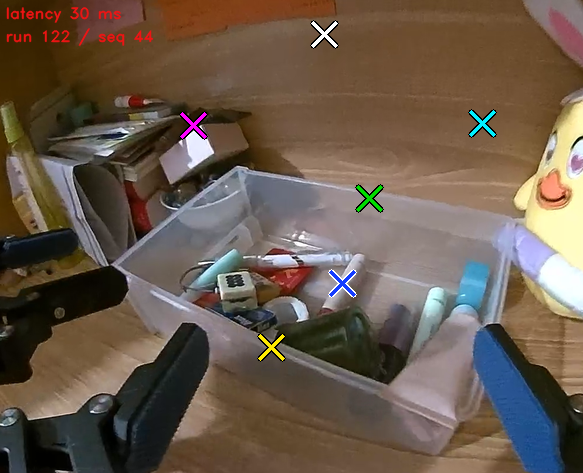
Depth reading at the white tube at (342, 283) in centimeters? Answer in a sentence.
The camera is 29.4cm from the white tube at (342, 283).
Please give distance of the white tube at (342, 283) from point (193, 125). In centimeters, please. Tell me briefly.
Looks like 22.1cm.
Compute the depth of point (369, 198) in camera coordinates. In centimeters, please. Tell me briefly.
Looks like 28.3cm.
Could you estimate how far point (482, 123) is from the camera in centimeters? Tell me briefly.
Approximately 29.3cm.
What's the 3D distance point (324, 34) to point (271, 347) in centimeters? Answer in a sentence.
It comes to 28.1cm.
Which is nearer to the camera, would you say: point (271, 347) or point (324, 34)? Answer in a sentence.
That's point (271, 347).
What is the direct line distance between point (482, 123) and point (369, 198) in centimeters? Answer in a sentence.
They're about 13.8cm apart.
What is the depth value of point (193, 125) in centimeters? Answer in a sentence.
Its depth is about 35.8cm.
